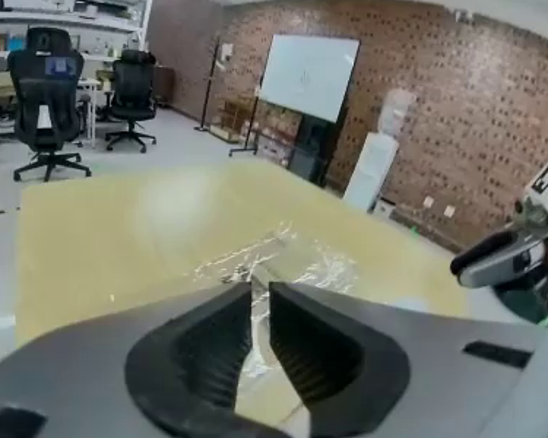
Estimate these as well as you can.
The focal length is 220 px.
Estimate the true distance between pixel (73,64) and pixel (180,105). Roughly 398 cm.
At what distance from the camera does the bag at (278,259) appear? About 32 cm.
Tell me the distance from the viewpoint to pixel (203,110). The camera is 350 cm from pixel (203,110).
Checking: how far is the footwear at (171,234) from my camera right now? I don't see any footwear in this image.
